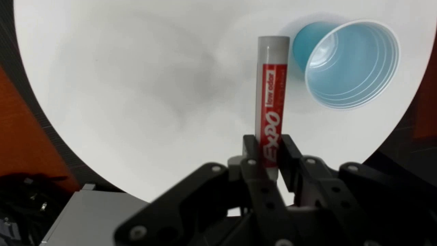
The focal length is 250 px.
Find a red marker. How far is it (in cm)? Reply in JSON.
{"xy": [272, 85], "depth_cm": 14.4}
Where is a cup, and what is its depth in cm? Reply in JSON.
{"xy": [355, 65], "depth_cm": 32.0}
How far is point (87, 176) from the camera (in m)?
1.411
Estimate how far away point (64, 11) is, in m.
0.333
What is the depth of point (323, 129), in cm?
44.4
